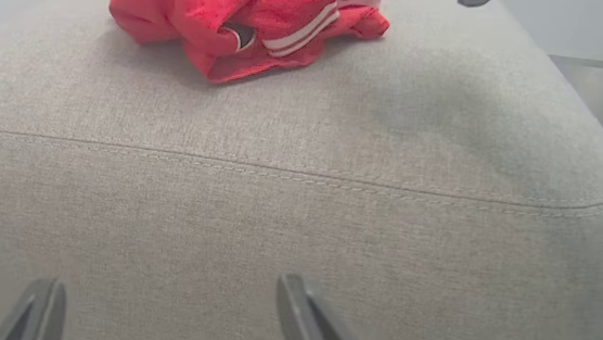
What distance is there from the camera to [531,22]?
1.52 meters

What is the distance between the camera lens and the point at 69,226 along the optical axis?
0.33 m

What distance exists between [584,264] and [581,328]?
0.04 metres

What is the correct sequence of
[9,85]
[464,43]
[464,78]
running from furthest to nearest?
[464,43] → [464,78] → [9,85]

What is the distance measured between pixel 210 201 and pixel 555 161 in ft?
0.67

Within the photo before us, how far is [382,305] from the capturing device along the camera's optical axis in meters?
0.33

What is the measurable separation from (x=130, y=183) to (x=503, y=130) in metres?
0.23

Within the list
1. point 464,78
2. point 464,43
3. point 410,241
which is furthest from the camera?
point 464,43

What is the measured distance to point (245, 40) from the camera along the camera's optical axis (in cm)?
35.2

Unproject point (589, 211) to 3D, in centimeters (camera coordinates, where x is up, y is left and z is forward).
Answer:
(-2.5, -16.0, 33.6)

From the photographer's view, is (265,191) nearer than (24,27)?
Yes

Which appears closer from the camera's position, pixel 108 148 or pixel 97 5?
pixel 108 148

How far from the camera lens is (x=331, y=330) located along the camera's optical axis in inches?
3.49

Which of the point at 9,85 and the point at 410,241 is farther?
the point at 9,85

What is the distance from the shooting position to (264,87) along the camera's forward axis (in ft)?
1.19

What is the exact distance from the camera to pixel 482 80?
1.323 feet

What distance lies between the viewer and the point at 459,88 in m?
0.39

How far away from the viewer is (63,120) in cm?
33.6

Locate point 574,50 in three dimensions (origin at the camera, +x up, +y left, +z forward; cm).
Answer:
(29.1, -67.4, 155.7)

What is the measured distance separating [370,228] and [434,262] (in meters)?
0.04

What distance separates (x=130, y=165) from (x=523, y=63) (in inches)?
12.02

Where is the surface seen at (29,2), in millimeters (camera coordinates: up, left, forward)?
(317, 499, 955)

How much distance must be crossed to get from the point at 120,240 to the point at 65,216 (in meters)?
0.04
